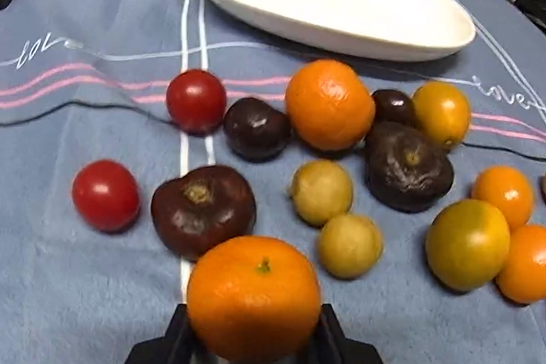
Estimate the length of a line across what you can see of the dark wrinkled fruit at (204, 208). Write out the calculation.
Physical span ≈ 4.0 cm
Edges: (157, 234), (249, 184)
Apparent span = √((249 - 157)² + (234 - 184)²) = 105 px
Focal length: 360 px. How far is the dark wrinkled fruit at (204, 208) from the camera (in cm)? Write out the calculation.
Distance = focal length · physical span / apparent span = 360 · 4.0 / 105 = 13.7 cm
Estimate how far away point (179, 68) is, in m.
0.209
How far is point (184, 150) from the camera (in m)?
0.167
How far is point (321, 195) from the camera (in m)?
0.140
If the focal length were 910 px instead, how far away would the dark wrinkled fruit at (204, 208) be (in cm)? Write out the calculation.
Distance = focal length · physical span / apparent span = 910 · 4.0 / 105 = 34.7 cm
